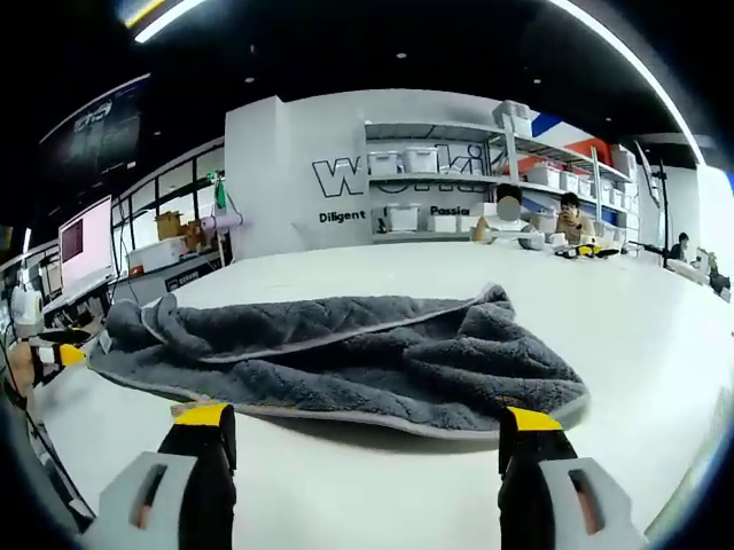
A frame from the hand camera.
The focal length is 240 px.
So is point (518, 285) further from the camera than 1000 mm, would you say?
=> no
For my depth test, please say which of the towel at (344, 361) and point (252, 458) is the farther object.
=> the towel at (344, 361)
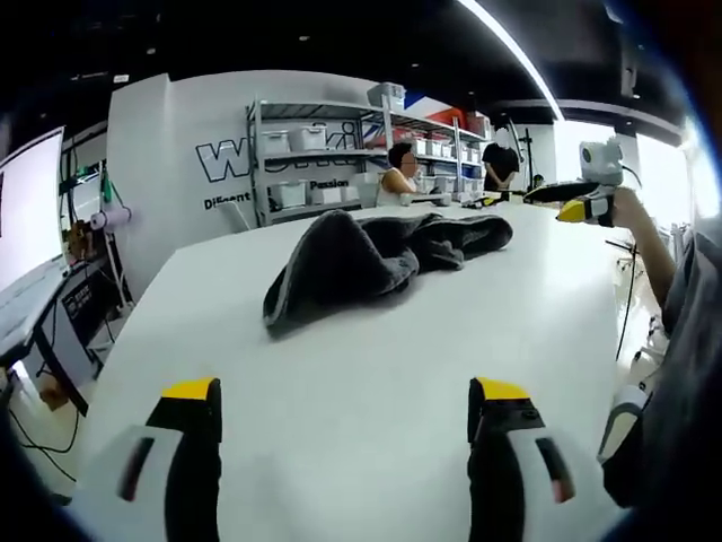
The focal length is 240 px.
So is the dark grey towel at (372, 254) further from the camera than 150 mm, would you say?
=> yes
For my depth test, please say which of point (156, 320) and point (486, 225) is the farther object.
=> point (486, 225)
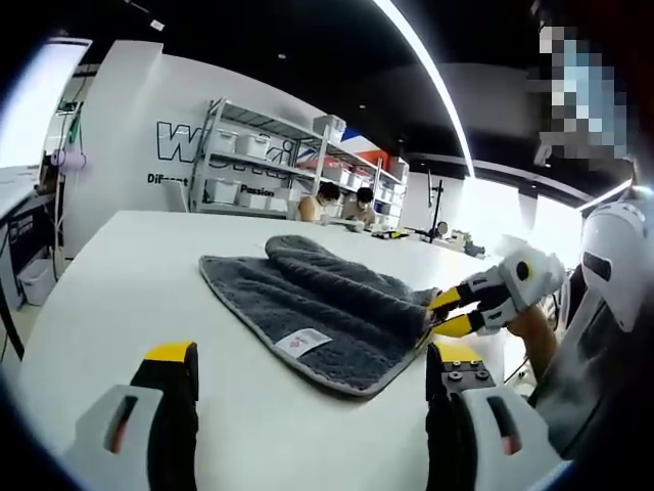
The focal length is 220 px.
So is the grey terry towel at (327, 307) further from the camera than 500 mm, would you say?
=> no
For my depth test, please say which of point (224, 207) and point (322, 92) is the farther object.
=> point (322, 92)
